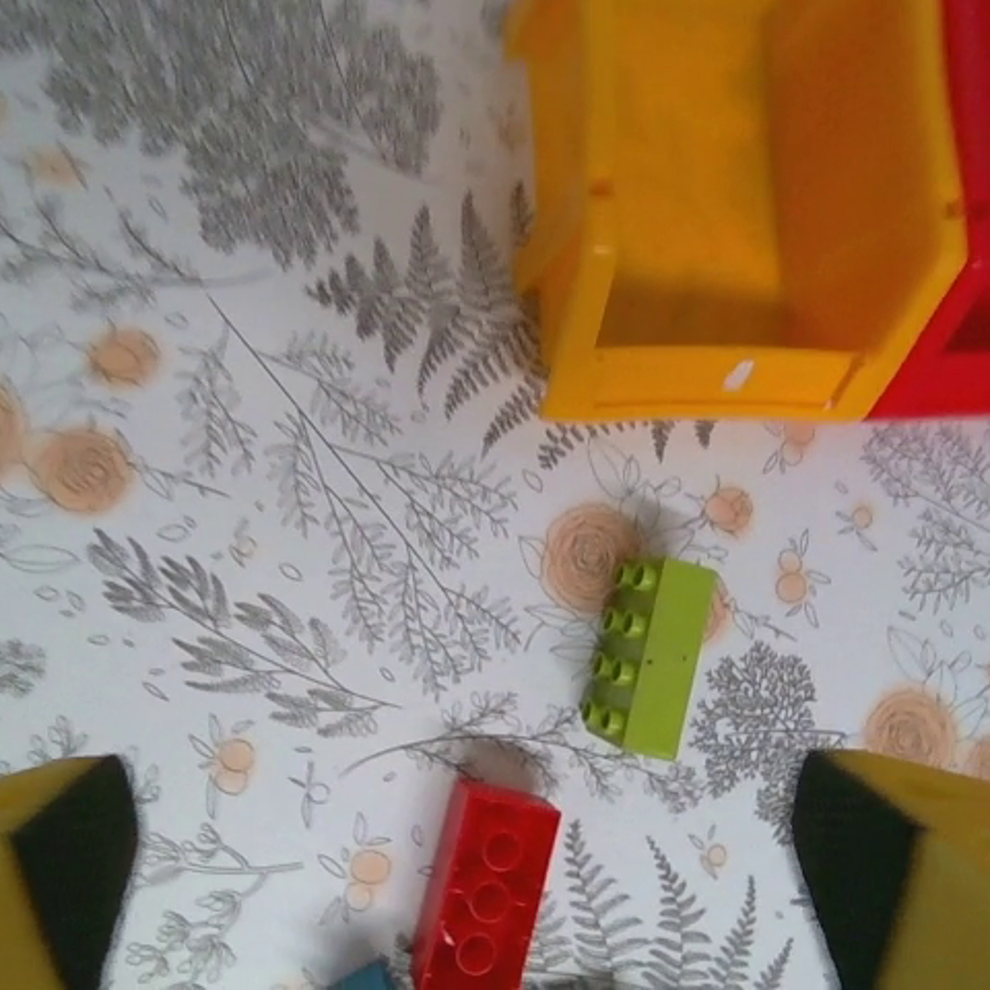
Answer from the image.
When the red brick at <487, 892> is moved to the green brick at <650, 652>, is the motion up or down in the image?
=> up
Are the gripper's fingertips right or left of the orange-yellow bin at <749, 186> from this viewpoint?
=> left
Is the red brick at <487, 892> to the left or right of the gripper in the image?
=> right
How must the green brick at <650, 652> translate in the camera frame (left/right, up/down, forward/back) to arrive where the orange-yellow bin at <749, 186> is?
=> right by 2 inches, up by 7 inches, forward by 2 inches
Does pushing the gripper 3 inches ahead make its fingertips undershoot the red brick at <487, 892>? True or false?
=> true
